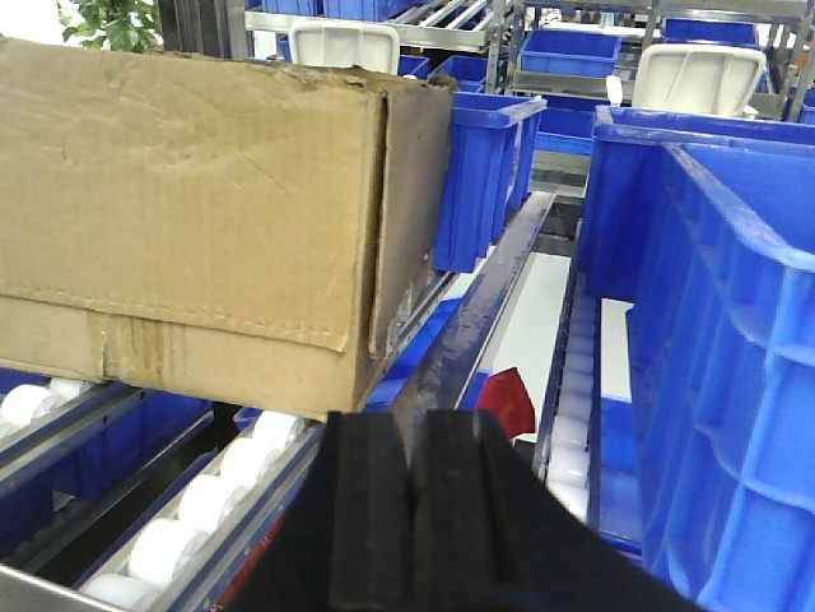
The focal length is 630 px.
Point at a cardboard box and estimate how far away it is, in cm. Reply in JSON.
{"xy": [219, 223], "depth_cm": 35.8}
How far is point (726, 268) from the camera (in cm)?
26.1
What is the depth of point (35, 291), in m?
0.394
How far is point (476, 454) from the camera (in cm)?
10.2
